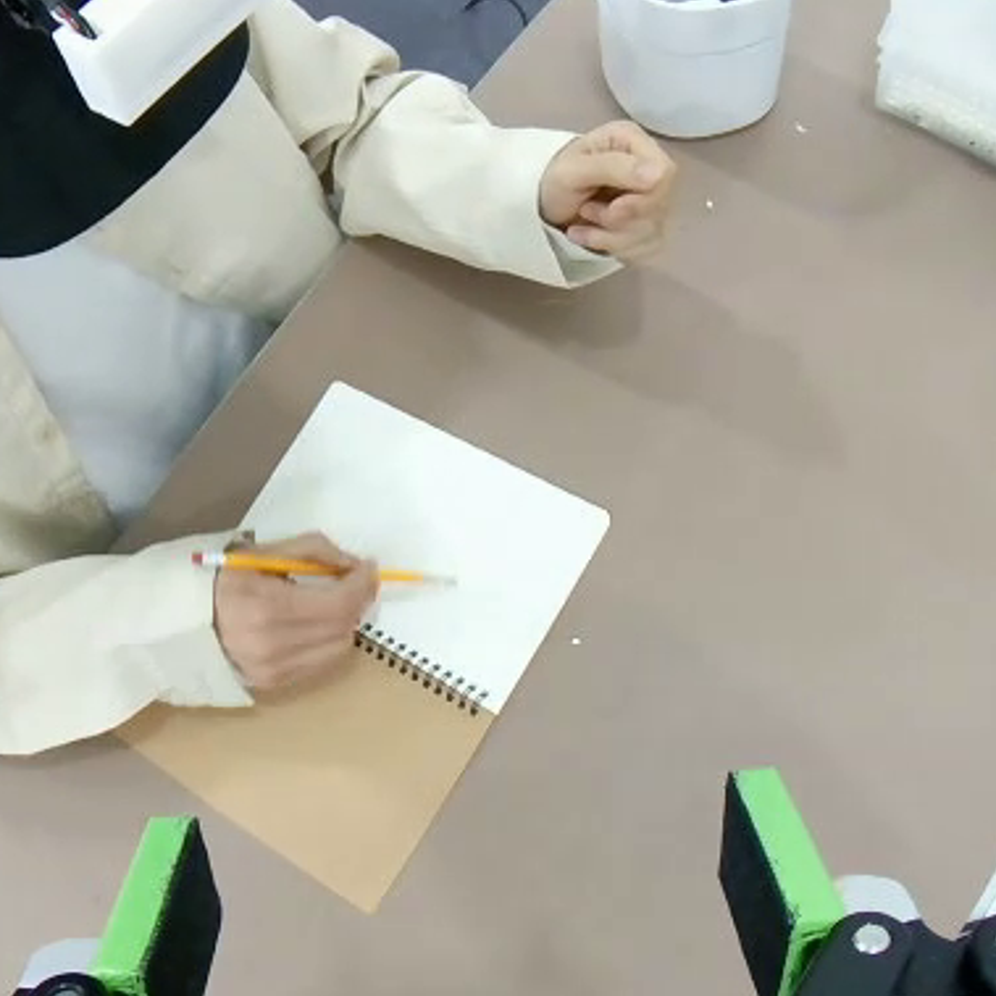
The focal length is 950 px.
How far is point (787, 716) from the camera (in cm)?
51.5
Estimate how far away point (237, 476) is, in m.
0.636
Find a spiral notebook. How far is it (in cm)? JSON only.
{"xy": [337, 768], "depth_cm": 56.3}
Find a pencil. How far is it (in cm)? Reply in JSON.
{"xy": [261, 563], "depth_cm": 52.7}
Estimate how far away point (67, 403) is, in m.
0.588
